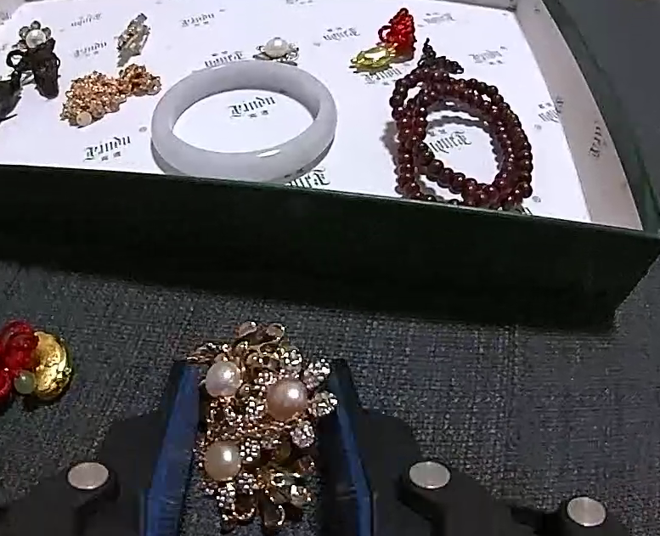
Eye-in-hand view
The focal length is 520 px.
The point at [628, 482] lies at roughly 5 inches from the camera.
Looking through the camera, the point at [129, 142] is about 7 inches away.
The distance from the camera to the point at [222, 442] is 4 inches.
